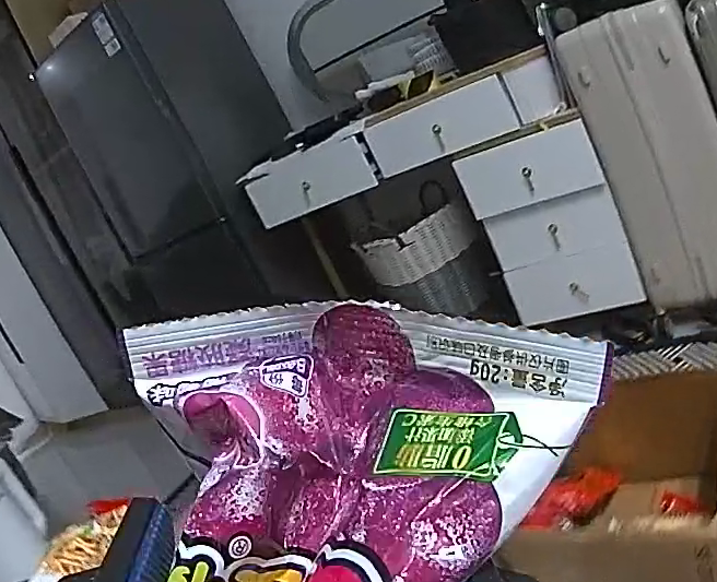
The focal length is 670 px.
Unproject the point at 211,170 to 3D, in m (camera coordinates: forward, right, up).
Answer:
(2.259, -0.502, 0.422)

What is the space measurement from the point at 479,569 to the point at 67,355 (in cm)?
353.5

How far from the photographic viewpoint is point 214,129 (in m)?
2.31

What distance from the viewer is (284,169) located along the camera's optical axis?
2.04 metres

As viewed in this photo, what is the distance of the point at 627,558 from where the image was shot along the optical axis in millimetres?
364

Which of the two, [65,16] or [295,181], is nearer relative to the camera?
[295,181]

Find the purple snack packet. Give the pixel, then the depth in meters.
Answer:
[353,502], 0.099 meters

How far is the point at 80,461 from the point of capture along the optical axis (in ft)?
9.75

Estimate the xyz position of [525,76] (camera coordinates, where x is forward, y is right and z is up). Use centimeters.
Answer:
(164.7, 43.9, 55.9)

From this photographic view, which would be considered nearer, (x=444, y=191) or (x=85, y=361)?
(x=444, y=191)

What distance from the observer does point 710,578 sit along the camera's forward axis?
338 mm

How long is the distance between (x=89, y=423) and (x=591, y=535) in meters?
3.52

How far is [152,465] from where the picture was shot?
2570 millimetres

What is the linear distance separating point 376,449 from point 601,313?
189.7cm

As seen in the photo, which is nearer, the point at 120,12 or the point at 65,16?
the point at 120,12

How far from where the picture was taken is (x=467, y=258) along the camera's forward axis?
2.09m

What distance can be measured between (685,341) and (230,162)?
1.60 metres

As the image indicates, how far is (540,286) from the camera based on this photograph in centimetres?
188.0
